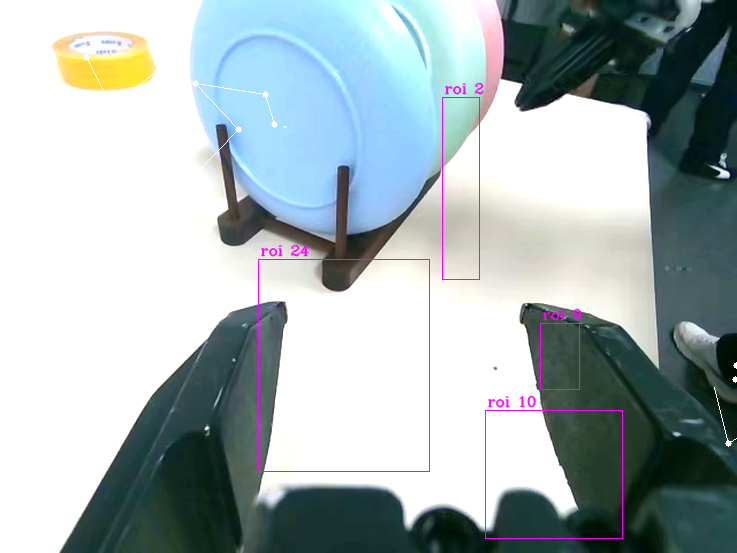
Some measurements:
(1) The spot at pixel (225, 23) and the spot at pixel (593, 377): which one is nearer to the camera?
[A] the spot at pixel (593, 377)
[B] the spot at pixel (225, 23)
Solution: [A]
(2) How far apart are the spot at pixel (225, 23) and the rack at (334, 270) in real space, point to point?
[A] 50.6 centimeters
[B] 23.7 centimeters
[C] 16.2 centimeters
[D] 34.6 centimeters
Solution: [C]
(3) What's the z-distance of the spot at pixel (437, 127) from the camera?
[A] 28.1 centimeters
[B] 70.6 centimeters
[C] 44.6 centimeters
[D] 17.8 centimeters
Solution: [A]
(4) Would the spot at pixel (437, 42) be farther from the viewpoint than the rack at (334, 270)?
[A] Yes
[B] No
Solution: [B]
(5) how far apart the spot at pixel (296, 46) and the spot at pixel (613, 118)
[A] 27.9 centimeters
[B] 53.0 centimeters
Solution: [B]
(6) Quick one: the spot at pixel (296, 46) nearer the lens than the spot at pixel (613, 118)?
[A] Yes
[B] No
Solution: [A]
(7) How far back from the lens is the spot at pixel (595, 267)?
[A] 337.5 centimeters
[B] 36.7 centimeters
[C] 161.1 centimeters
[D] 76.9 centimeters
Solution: [B]
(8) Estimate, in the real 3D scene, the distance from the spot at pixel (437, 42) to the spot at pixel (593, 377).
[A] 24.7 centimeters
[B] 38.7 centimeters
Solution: [A]
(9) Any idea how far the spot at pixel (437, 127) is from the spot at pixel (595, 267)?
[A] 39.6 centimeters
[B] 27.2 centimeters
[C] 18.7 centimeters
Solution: [C]
